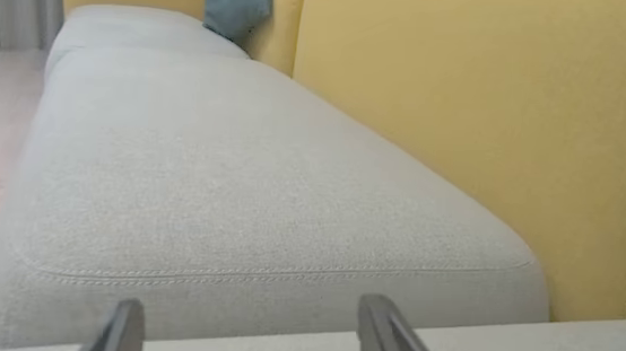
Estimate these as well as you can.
Depth order question: does the yellow backrest seen at (598, 97) come after the spot at pixel (81, 11) going away from the camera?
No

Can you measure the spot at pixel (35, 40) to the yellow backrest seen at (598, 97) in centimeters? No need to be exact.
331 cm

I want the one farther from the camera, the spot at pixel (146, 112) or the spot at pixel (100, 265).
The spot at pixel (146, 112)

I want to know how far the spot at pixel (183, 71) is from the camera. (in centimeters) No need to be exact.
109 cm

What's the as-the-crow-flies distance from the spot at pixel (146, 112) to the spot at pixel (81, 11) in centimeters? No need to be exact.
157 cm

Is distance camera to the spot at pixel (289, 58) smaller than 60 cm?
No

how far is the spot at pixel (461, 71) from the spot at pixel (289, 58) in real life
(in centimeters) No need to be exact.
78 cm

Please determine whether the spot at pixel (461, 71) is closer to the camera than the spot at pixel (35, 40).
Yes

